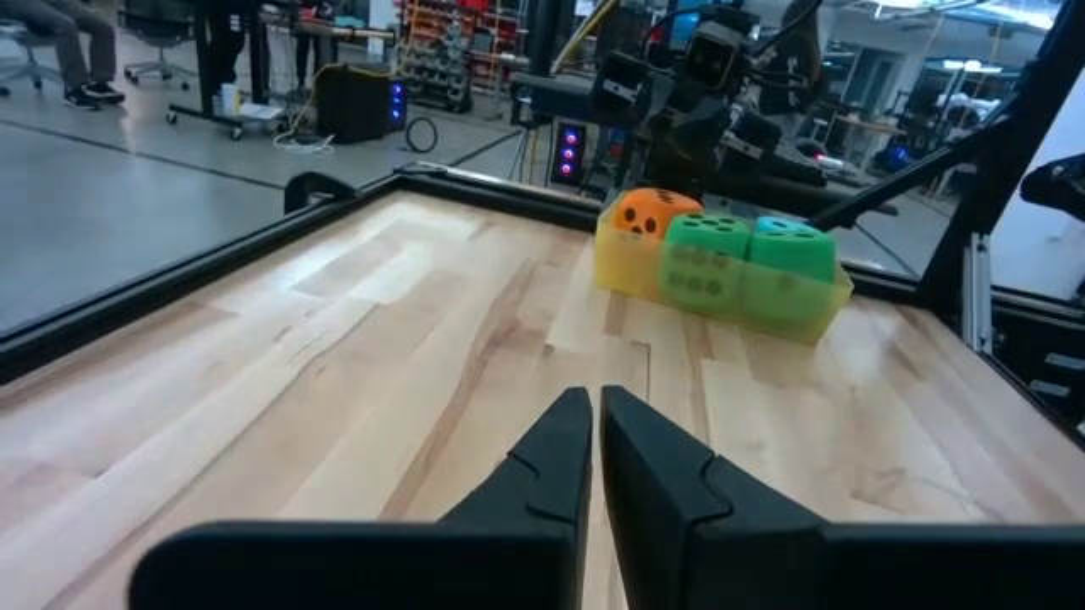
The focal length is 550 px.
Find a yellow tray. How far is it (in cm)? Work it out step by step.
Location: (773, 302)
Endpoints: (595, 249), (841, 307)
Size in the image = sqrt((841 - 595)^2 + (307 - 249)^2) = 253 px
Actual size ≈ 24.1 cm
Distance from the camera = focal length * actual size / size in the image = 550 * 24.1 / 253 = 52.4 cm
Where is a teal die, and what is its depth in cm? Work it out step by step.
Location: (706, 239)
Endpoints: (663, 253), (741, 268)
Size in the image = sqrt((741 - 663)^2 + (268 - 253)^2) = 79 px
Actual size ≈ 7.5 cm
Distance from the camera = focal length * actual size / size in the image = 550 * 7.5 / 79 = 52.2 cm
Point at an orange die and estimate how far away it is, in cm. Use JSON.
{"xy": [646, 209], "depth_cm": 62.2}
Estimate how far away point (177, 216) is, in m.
2.729
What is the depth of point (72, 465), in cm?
26.5
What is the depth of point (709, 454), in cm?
7.6
